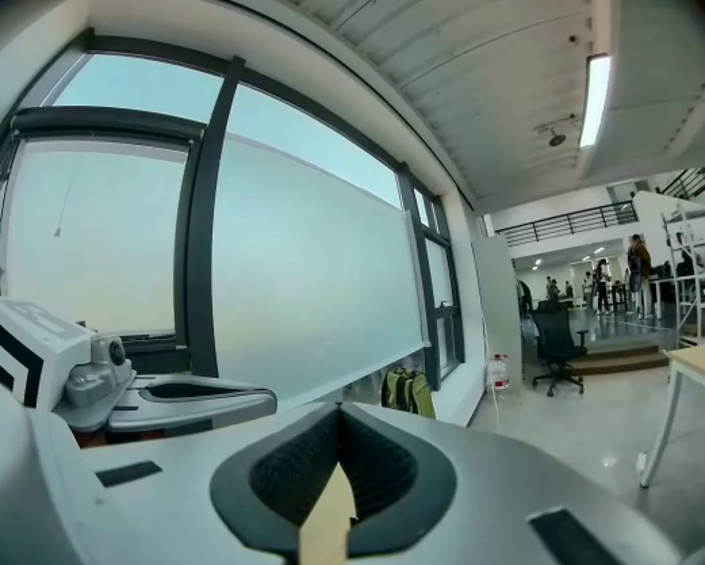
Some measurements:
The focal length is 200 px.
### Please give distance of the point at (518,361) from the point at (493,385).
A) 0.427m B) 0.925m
A

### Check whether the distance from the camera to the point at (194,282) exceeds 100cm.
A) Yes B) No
B

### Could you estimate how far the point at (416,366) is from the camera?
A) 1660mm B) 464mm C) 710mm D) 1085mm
A

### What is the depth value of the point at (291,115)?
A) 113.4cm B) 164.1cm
A

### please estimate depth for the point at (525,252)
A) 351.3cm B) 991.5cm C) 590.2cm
C

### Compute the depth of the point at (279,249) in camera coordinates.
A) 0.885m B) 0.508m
A

